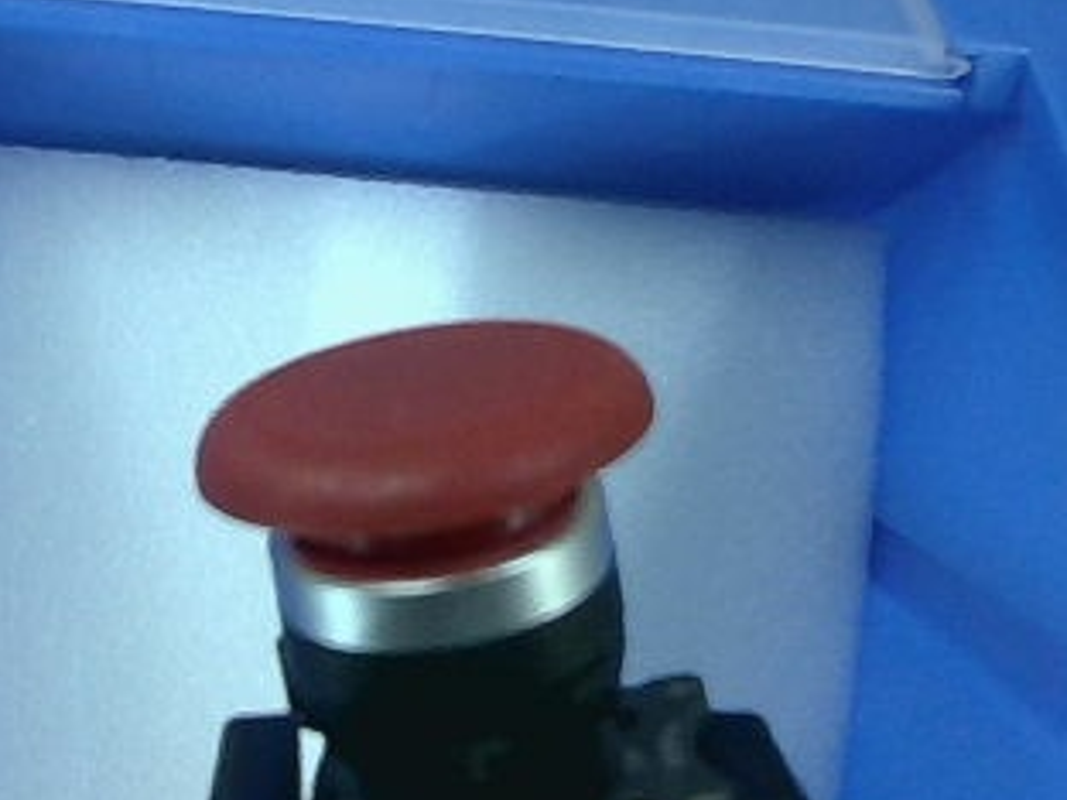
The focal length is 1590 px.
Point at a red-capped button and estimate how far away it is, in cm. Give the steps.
Pixel: (425, 442)
Opposite edges: (203, 447), (630, 447)
Apparent span = 630 − 203 = 427 px
Real span ≈ 3.9 cm
Distance = focal length × real span ÷ apparent span = 1590 × 3.9 ÷ 427 = 14.5 cm
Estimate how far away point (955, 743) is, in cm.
24.5
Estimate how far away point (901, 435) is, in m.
0.271
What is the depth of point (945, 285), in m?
0.256
